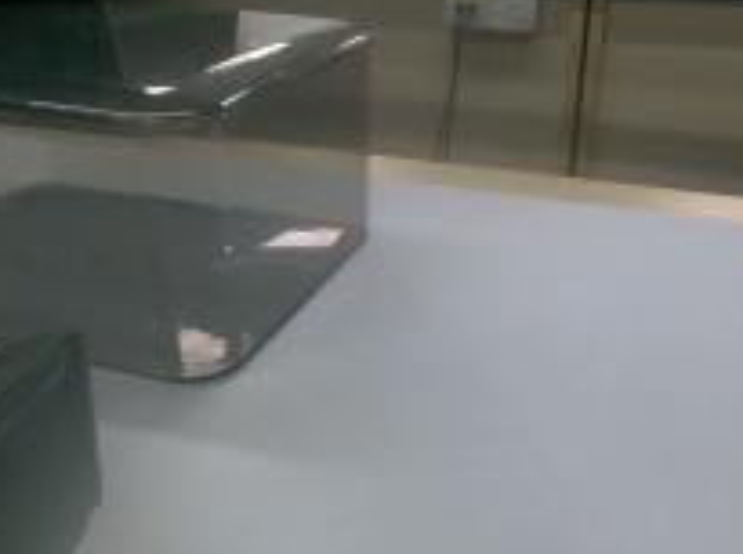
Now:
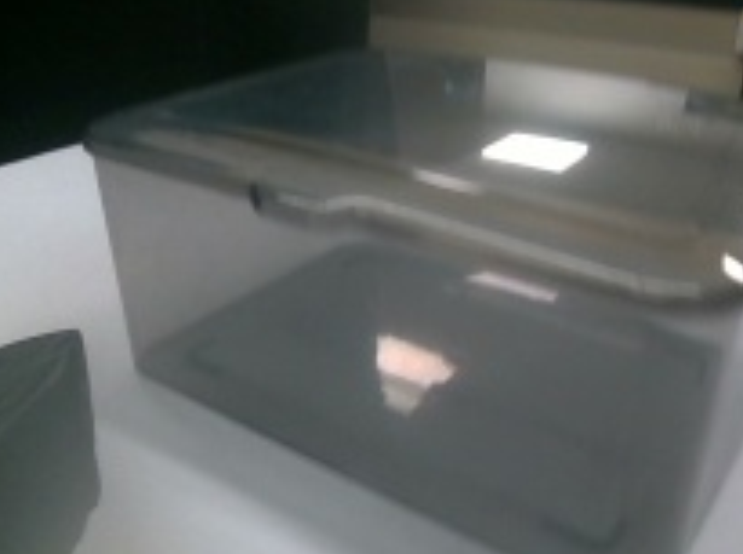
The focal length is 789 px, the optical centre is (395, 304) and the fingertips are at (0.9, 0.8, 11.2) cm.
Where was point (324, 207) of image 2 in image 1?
out of view
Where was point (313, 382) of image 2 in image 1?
out of view
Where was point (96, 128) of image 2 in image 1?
out of view
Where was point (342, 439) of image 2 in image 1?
out of view
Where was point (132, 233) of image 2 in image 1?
out of view
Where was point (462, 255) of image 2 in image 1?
[18, 128]
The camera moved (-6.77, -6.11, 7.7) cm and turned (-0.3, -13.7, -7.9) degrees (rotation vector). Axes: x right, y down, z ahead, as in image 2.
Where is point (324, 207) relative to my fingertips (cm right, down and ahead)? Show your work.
In image 1: out of view, so can't triangulate
Depth by eye: about 22.1 cm
Right of the camera = (x - centre x) * depth / focal length = (324 - 395) * 22.1 / 789 = -2.0 cm
Down from the camera = (y - centre y) * depth / focal length = (207 - 304) * 22.1 / 789 = -2.7 cm
From the fingertips = (right, down, depth) - fingertips = (-2.0, -2.7, 22.1) - (0.9, 0.8, 11.2) = (-2.9, -3.5, 10.9) cm
Between the fingers? no
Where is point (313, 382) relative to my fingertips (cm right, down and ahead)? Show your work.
In image 1: out of view, so can't triangulate
Depth by eye: about 25.9 cm
Right of the camera = (x - centre x) * depth / focal length = (313 - 395) * 25.9 / 789 = -2.7 cm
Down from the camera = (y - centre y) * depth / focal length = (382 - 304) * 25.9 / 789 = 2.6 cm
From the fingertips = (right, down, depth) - fingertips = (-2.7, 2.6, 25.9) - (0.9, 0.8, 11.2) = (-3.6, 1.8, 14.7) cm
Between the fingers? no
